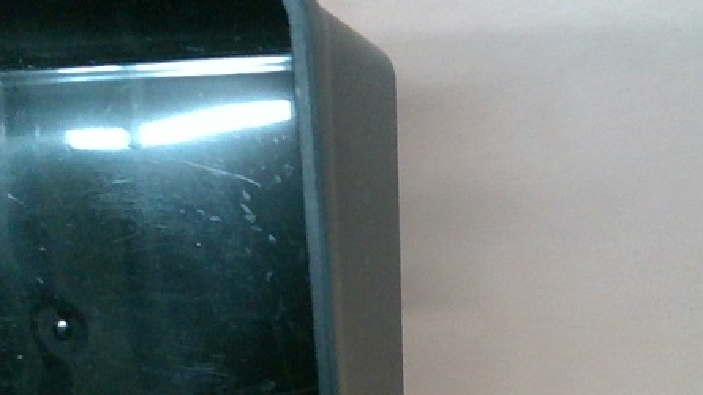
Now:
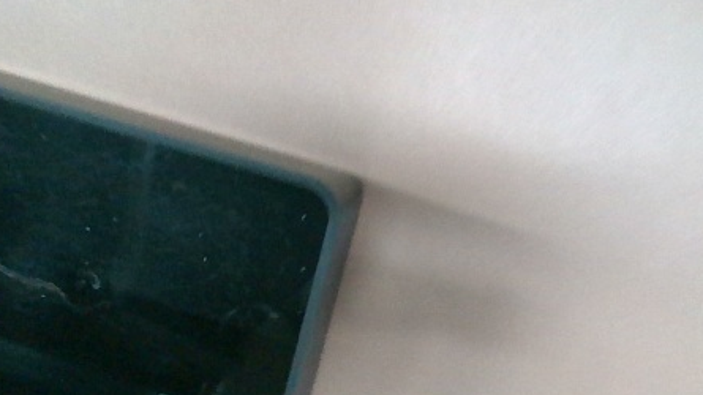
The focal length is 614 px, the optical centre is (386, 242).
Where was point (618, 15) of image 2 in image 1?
out of view
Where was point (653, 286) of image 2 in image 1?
out of view
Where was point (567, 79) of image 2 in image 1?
out of view
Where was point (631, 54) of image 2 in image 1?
out of view
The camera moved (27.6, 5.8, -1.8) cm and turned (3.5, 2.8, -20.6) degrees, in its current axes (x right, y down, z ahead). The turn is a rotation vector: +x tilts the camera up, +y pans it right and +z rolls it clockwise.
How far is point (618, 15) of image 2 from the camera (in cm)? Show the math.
Same point in image 1: out of view, so can't triangulate
Estimated depth: about 28.7 cm
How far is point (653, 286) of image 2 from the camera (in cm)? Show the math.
Same point in image 1: out of view, so can't triangulate
Estimated depth: about 30.9 cm
